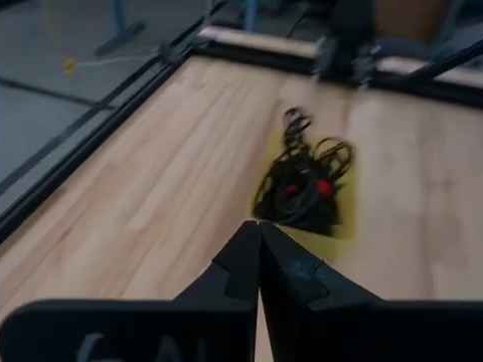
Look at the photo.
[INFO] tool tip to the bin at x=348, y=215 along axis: 30.8 centimeters
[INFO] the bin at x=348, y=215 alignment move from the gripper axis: right by 14.7 centimeters, down by 13.7 centimeters
